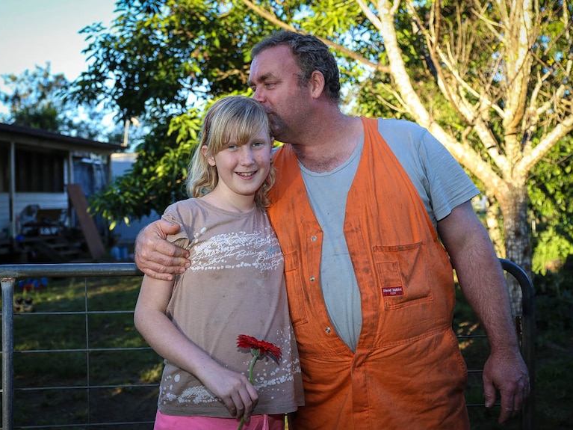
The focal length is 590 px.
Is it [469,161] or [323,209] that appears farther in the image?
[469,161]

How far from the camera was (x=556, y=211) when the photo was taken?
10.5m

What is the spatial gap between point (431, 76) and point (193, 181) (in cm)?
708

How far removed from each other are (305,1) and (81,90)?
10.5 ft

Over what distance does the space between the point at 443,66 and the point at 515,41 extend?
2.69m

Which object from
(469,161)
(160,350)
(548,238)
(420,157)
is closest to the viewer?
(160,350)

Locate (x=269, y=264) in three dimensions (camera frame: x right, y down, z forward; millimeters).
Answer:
(-60, 171, 2056)

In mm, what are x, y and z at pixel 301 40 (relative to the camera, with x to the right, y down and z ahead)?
(61, -720, 2447)

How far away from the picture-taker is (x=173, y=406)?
1.90 metres

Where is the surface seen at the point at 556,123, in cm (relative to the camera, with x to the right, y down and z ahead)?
(354, -120, 786)

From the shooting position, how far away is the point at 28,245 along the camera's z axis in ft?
48.5

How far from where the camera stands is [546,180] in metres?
9.36

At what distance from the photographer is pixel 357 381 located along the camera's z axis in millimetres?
2067

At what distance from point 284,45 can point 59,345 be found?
18.6 feet

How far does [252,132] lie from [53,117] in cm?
3635

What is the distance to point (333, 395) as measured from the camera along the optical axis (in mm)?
2134

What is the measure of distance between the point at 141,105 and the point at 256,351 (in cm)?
640

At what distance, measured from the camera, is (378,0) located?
6096mm

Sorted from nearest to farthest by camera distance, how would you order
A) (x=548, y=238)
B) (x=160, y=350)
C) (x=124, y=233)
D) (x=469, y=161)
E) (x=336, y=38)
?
1. (x=160, y=350)
2. (x=469, y=161)
3. (x=336, y=38)
4. (x=548, y=238)
5. (x=124, y=233)

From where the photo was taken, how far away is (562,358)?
20.7 feet

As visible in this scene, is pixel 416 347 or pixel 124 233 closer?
pixel 416 347

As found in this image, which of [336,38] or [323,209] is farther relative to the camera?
[336,38]

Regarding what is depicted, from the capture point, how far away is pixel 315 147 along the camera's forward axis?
7.99ft
